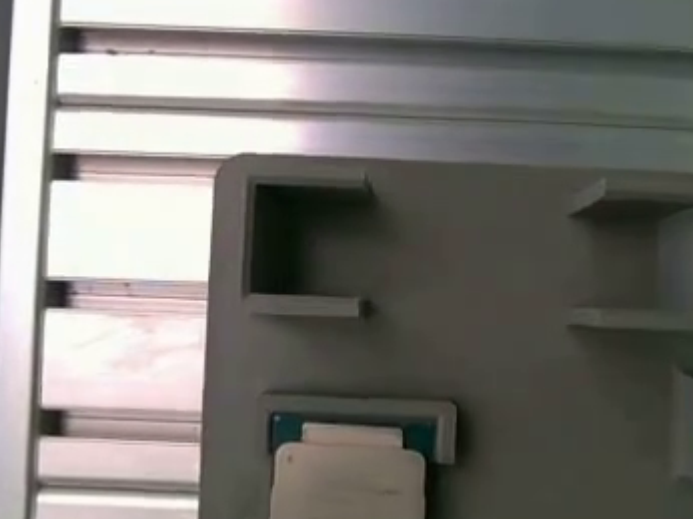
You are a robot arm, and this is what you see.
The surface at [437, 13] from the surface at [315, 433], distance? Answer in mm.
Just about 134 mm.
Camera-to-surface at [421, 455] range? Answer in mm.
Estimated at 223 mm.
From where this photo was taken, how far away is the surface at [111, 151]? Answer in mm.
254 mm.
Tell me how far into the scene the surface at [357, 9] sits, measured from the camera. Answer in mm.
251 mm, roughly.
If I'm looking through this camera, how far away is the surface at [315, 433]? Answer in mm.
That's 226 mm.
Camera distance of the surface at [501, 481]? Answer in mm.
236 mm.
Next, the distance between the surface at [111, 151] and the surface at [357, 9]. Answer in mm.
Roughly 89 mm in a straight line.
depth of the surface at [231, 117]
Answer in mm.
It's roughly 253 mm from the lens.
